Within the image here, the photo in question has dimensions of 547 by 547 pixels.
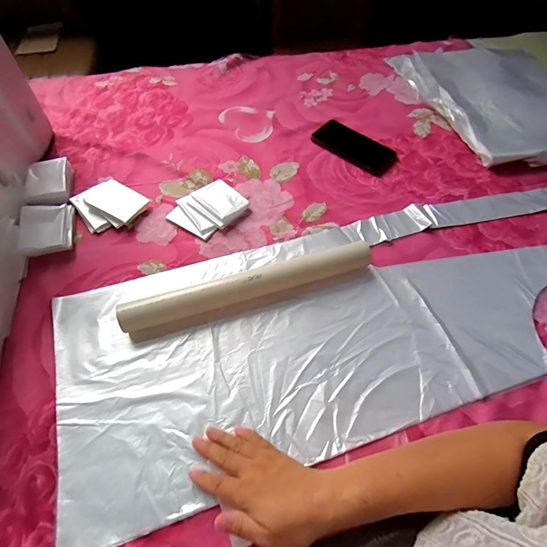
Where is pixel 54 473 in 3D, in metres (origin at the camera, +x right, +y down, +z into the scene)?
(-0.237, 0.216, 0.354)

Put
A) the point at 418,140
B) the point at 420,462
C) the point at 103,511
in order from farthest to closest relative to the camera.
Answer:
the point at 418,140 > the point at 103,511 > the point at 420,462

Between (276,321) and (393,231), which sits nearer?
(276,321)

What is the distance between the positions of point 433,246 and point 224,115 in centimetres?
49.3

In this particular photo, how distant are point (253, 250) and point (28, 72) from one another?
124.0cm

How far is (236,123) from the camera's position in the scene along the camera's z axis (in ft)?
2.241

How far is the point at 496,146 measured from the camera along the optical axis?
643 millimetres

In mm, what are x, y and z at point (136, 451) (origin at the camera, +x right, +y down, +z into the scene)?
(-155, 201, 370)

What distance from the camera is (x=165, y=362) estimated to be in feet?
1.385

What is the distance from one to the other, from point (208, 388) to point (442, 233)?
1.436ft

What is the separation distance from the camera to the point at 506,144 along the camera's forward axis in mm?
643

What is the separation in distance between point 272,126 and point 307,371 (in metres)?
0.501

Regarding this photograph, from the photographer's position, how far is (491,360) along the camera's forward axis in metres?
0.430

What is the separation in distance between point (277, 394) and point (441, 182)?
1.584 ft

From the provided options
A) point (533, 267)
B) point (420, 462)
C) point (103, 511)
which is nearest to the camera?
point (420, 462)

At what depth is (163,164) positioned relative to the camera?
23.80 inches

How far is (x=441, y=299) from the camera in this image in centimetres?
47.2

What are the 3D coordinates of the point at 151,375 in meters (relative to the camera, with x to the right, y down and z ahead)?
(-0.154, 0.129, 0.413)

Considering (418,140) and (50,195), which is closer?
(50,195)

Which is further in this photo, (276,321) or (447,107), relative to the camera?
(447,107)

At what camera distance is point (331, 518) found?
288 millimetres

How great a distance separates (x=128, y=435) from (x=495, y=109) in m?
0.888

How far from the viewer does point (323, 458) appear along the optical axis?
1.207ft
